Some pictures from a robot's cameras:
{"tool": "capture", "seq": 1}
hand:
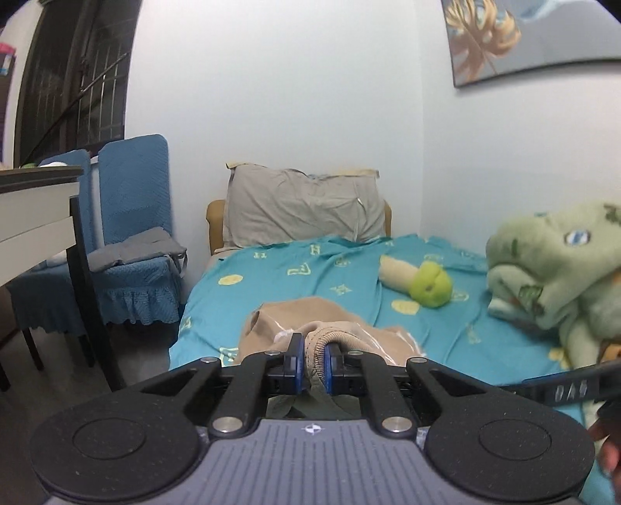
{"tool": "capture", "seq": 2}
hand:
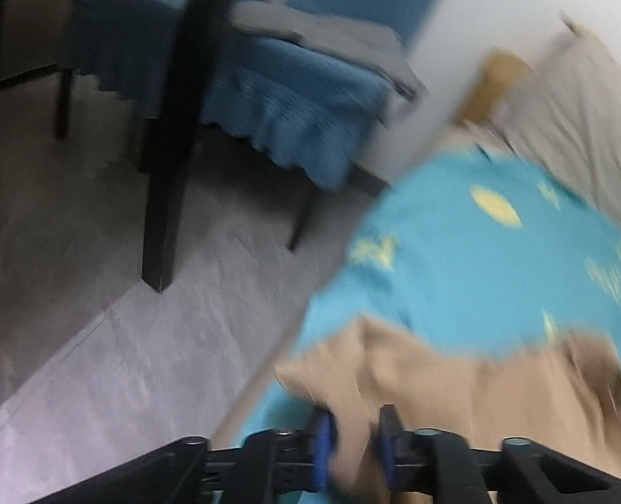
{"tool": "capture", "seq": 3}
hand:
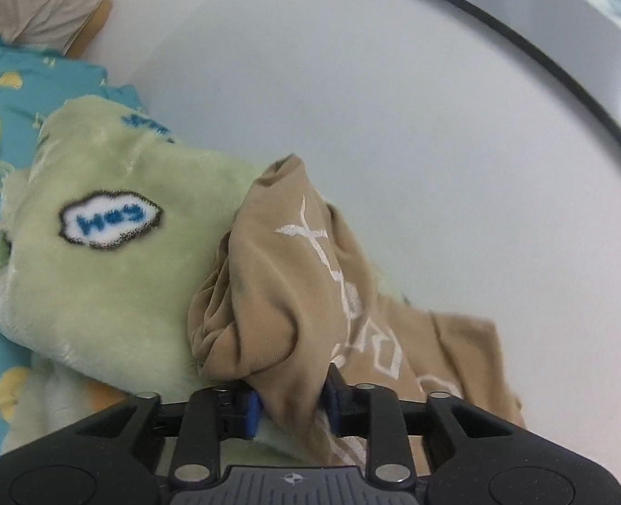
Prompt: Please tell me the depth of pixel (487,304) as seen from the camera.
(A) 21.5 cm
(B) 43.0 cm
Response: B

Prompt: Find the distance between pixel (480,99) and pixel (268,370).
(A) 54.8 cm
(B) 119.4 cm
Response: A

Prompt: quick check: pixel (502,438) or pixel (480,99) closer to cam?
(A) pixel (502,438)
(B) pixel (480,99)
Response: A

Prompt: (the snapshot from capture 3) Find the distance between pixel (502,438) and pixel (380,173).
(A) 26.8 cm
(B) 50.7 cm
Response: B

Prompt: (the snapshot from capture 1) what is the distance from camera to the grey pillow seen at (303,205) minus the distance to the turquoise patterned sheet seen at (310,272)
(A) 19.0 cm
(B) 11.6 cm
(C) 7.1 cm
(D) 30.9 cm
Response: D

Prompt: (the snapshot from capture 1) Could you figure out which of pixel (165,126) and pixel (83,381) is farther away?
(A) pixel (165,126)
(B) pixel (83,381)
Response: A

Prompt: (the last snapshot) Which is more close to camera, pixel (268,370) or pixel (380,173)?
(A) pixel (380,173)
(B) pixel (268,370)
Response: B

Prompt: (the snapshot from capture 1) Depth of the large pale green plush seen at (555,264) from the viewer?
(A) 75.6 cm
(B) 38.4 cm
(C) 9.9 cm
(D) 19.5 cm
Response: B

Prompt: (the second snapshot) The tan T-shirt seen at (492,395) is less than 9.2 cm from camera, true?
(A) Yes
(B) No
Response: B

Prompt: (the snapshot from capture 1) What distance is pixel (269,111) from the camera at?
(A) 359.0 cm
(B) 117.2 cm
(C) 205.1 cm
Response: B

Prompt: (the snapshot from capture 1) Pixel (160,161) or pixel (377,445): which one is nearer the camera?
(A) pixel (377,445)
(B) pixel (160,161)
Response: A

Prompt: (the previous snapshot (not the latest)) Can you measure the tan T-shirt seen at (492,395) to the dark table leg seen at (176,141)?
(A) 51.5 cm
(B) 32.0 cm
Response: A

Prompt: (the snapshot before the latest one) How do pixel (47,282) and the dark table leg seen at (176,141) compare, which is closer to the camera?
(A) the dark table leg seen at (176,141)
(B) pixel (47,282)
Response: A

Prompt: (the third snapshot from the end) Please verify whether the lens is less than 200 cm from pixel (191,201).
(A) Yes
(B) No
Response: A

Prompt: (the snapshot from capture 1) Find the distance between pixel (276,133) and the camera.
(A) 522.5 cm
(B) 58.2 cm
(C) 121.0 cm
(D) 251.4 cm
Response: C

